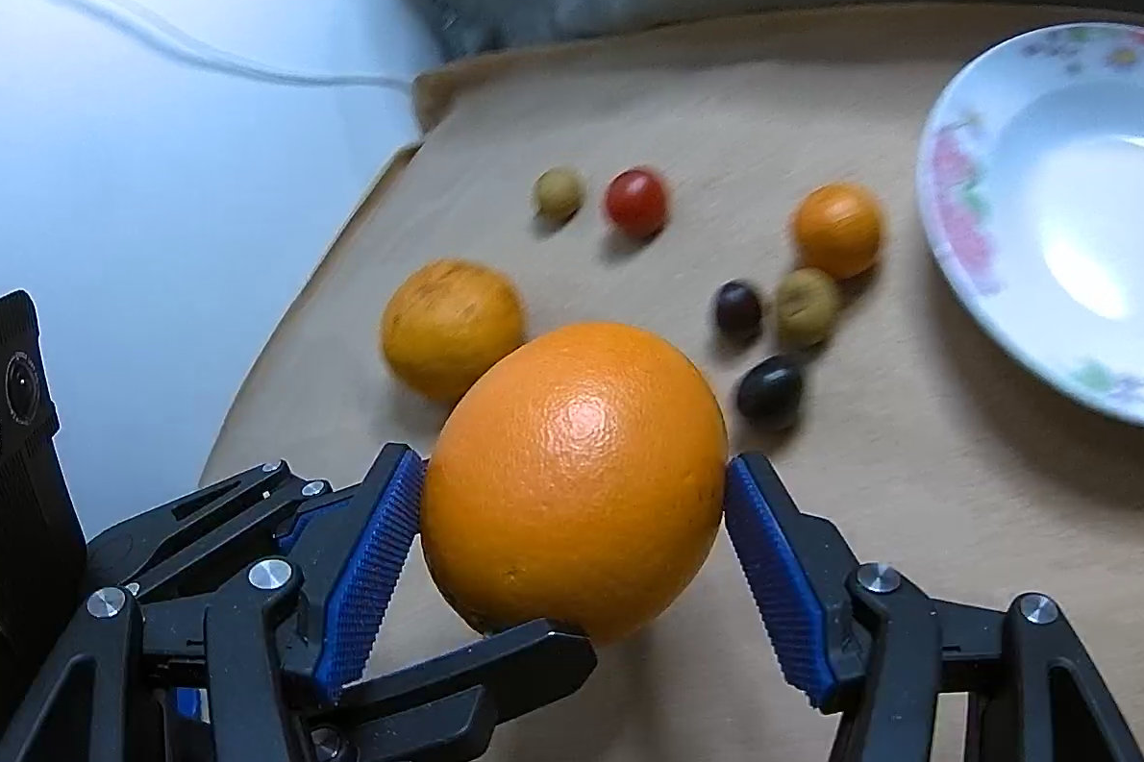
Query: In a horizontally flipped, selfie-style version of this photo, is the floral white plate seen at x=1056, y=202 on the left or right?
Result: Left
Query: Pulled directly away from the camera, would the red tomato seen at x=635, y=197 lead the way ahead of the large orange seen at x=576, y=471?
Result: Yes
